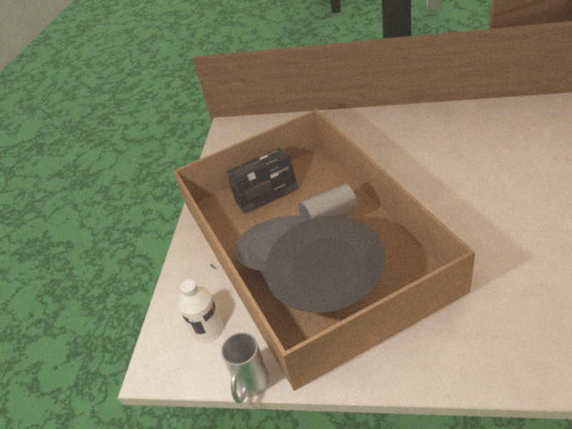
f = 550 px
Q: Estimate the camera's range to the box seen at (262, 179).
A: roughly 1.32 meters
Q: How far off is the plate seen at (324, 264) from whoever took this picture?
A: roughly 1.09 meters
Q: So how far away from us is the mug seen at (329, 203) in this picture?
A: roughly 1.18 meters
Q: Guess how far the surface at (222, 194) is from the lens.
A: roughly 1.43 meters
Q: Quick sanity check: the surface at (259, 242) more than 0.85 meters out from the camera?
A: yes
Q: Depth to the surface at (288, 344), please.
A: roughly 1.07 meters
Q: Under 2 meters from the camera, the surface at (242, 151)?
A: yes
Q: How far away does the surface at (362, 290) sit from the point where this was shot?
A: roughly 1.02 meters
